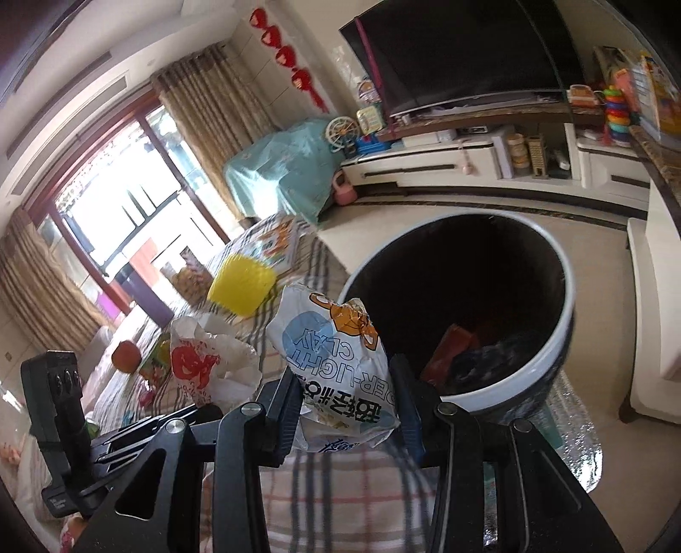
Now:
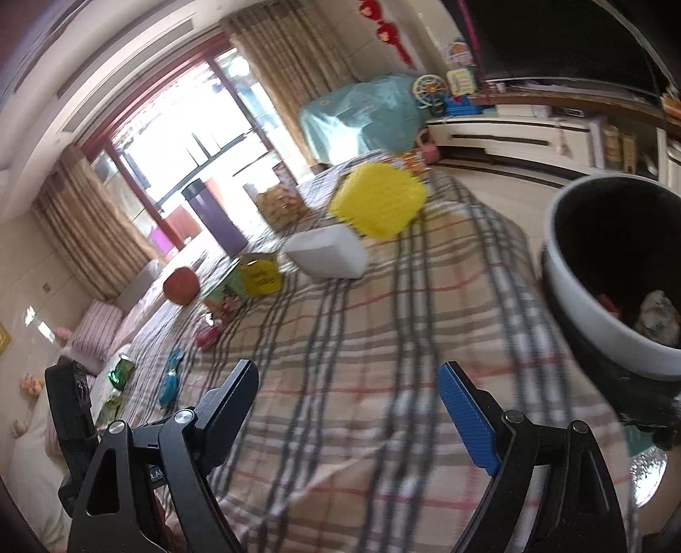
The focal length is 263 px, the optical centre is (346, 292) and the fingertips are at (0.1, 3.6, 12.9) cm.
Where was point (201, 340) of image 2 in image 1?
[142, 401]
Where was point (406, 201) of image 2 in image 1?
[255, 285]
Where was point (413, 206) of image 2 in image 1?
[261, 288]
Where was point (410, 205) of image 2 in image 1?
[259, 288]
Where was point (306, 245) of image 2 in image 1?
[185, 335]
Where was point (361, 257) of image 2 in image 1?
[225, 336]
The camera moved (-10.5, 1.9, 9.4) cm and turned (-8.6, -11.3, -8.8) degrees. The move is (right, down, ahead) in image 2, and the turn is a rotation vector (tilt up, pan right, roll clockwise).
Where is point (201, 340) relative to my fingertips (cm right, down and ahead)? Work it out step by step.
In image 1: (142, 401)
Lens distortion: too large to triangulate
Depth by eye ≈ 30.1 cm
Right of the camera ≈ -18.8 cm
Down from the camera ≈ 6.3 cm
From the fingertips = (right, down, depth) − fingertips = (-18.8, 6.3, 30.1) − (0.1, 3.6, 12.9) = (-18.9, 2.7, 17.2) cm
Between the fingers? no
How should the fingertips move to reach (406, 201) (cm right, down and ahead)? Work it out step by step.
In image 1: (255, 285)
Lens distortion: too large to triangulate
Depth by eye ≈ 24.9 cm
Right of the camera ≈ 6.1 cm
Down from the camera ≈ -9.2 cm
From the fingertips = (right, down, depth) − fingertips = (6.1, -9.2, 24.9) − (0.1, 3.6, 12.9) = (6.0, -12.8, 12.0) cm
Between the fingers? no
